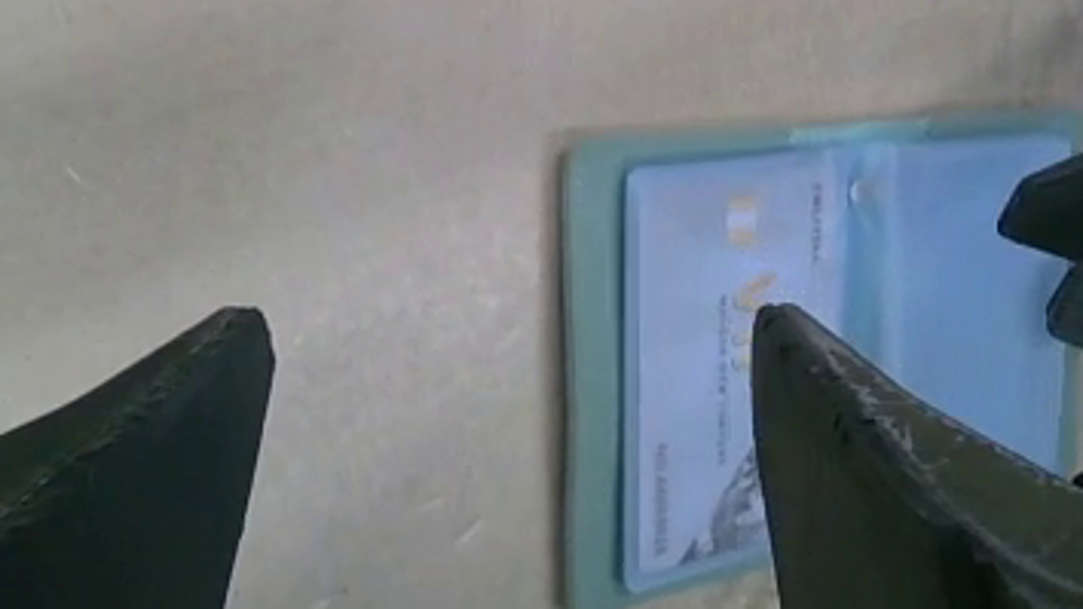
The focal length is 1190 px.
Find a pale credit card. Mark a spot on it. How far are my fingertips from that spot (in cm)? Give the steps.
Where the fingertips would meet: pixel (506, 333), depth ≈ 14.8 cm
Pale credit card: pixel (729, 237), depth ≈ 26.5 cm
Forward = object depth - fingertip depth = 26.5 - 14.8 = 11.7 cm
Right of the fingertips ≈ 4.3 cm
Down from the fingertips ≈ -0.2 cm
Distance = √(forward² + right² + down²) = √(11.7² + 4.3² + (-0.2)²) = 12.5 cm
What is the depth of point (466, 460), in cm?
24.2
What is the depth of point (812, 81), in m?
0.276
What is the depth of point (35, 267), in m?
0.199
